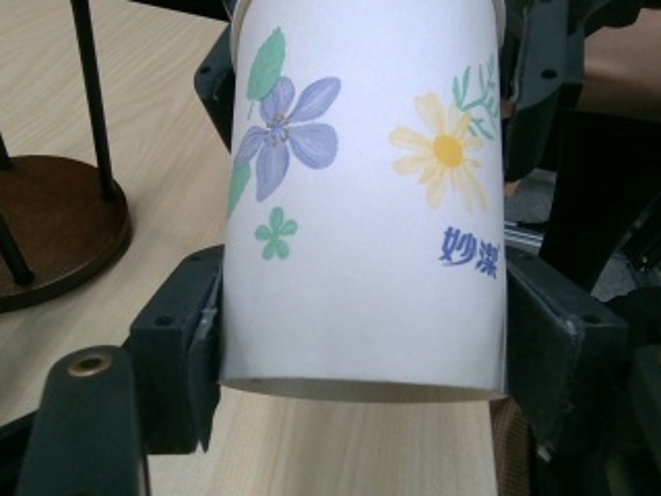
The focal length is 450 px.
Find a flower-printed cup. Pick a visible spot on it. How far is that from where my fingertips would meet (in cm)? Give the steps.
Where the fingertips would meet: at (352, 277), depth ≈ 11.4 cm
Flower-printed cup: at (364, 290), depth ≈ 6.9 cm
Ahead = object depth − fingertip depth = 6.9 − 11.4 = -4.5 cm
Right of the fingertips ≈ -0.2 cm
Down from the fingertips ≈ -0.1 cm
Distance = √(ahead² + right² + down²) = √((-4.5)² + (-0.2)² + (-0.1)²) = 4.5 cm
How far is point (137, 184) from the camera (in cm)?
27.2
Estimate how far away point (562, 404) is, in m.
0.070
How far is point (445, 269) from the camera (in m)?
0.071
